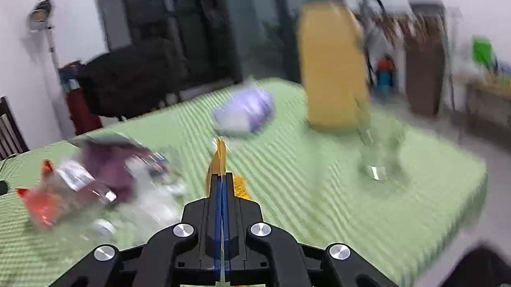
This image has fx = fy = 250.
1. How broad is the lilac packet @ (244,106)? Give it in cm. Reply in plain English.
The real-world width of the lilac packet @ (244,106) is close to 10.0 centimetres.
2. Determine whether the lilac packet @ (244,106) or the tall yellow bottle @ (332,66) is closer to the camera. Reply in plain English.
Comparing the lilac packet @ (244,106) and the tall yellow bottle @ (332,66), the smaller distance from the camera belongs to the tall yellow bottle.
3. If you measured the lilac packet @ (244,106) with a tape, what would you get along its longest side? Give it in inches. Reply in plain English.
The object referred to as the lilac packet @ (244,106) is roughly 5.9 inches long.
